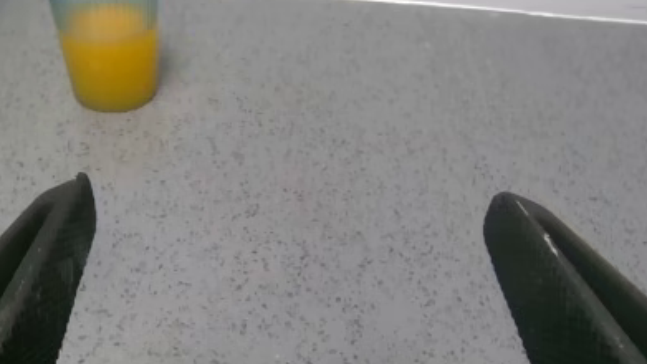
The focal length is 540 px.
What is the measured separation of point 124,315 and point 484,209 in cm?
26.3

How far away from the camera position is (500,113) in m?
0.514

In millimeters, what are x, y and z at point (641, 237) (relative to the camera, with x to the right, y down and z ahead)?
(223, 41, 414)

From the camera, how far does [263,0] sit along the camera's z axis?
2.063ft

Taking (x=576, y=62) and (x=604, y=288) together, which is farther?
(x=576, y=62)

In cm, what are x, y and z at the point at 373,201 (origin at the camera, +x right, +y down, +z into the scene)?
(3.4, 1.4, 39.7)

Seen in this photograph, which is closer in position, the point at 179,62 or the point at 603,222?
the point at 603,222

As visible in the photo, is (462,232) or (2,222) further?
(462,232)

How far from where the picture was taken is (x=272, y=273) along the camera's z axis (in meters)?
0.332

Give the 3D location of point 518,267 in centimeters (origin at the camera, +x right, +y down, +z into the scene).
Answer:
(3.9, 1.7, 11.3)

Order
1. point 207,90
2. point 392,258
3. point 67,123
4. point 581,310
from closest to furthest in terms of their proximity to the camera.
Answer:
point 581,310 → point 392,258 → point 67,123 → point 207,90

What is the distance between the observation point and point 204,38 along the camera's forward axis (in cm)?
54.4

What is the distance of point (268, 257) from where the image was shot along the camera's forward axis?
0.341 m

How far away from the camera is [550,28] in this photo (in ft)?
2.201

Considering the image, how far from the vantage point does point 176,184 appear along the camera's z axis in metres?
0.378

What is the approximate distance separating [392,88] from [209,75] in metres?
0.170

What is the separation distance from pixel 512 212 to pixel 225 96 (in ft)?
1.260

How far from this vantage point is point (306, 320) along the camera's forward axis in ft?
1.015

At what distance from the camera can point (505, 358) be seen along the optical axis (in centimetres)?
31.4

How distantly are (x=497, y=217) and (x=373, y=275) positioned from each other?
22.8 cm

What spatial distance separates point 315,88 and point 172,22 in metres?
0.182

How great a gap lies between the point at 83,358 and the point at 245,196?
0.159m

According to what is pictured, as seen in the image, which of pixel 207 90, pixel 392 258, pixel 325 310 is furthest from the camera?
pixel 207 90
